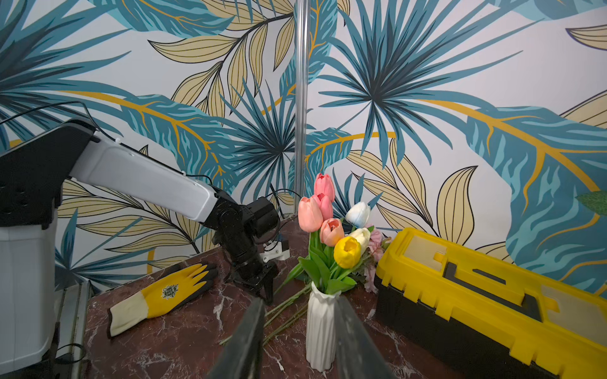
For this image, determine the depth of the white vase @ (321,303). A rough figure will do. -> 0.36 m
gripper to the white vase @ (321,303): go left or go right? -> right
Along the tool's pointing axis, how far past the tip is the white tulip @ (357,216)? A rough figure will do. -> 0.23 m
Is the yellow toolbox @ (504,322) still farther away than 0.1 m along the line the tool tip is pointing? Answer yes or no. -> yes
Measure the gap from the fingertips to the stray tulip @ (332,229). A rough figure will do. -> 0.19 m
how much sideways and how much vertical for the gripper to target the yellow toolbox @ (504,322)
A rough figure will do. -> right: 0.33 m, down: 0.24 m
